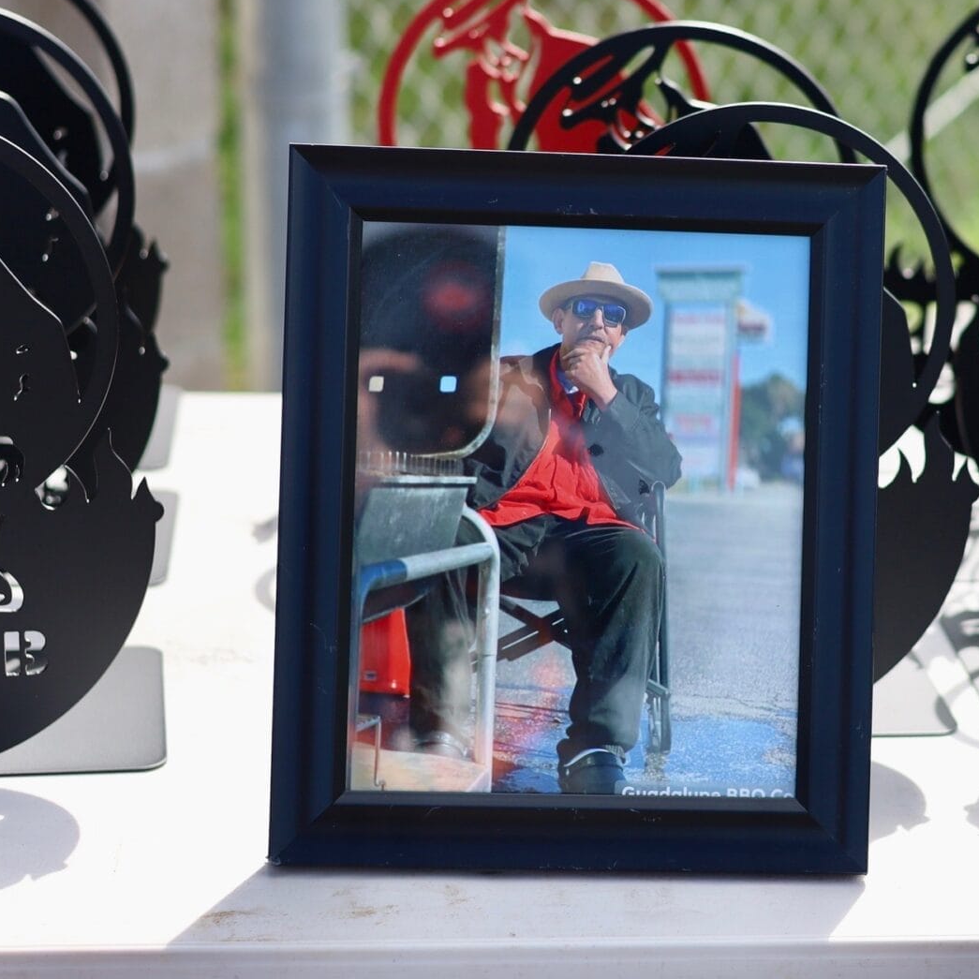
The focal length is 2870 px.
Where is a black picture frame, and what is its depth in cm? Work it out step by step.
Pixel: (329, 512)
Opposite edges: (556, 867), (599, 156)
Size in pixels = √((599 - 556)² + (867 - 156)²) = 712 px
Real size ≈ 28.7 cm
Distance from the camera = focal length × real size / size in pixels = 2870 × 28.7 / 712 = 115.7 cm
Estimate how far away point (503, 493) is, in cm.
115.6
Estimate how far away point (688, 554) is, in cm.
116.0
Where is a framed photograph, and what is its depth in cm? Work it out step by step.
Pixel: (577, 513)
Opposite edges: (560, 865), (587, 157)
Size in pixels = √((587 - 560)² + (865 - 157)²) = 709 px
Real size ≈ 28.4 cm
Distance from the camera = focal length × real size / size in pixels = 2870 × 28.4 / 709 = 115.0 cm
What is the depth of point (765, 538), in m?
1.158
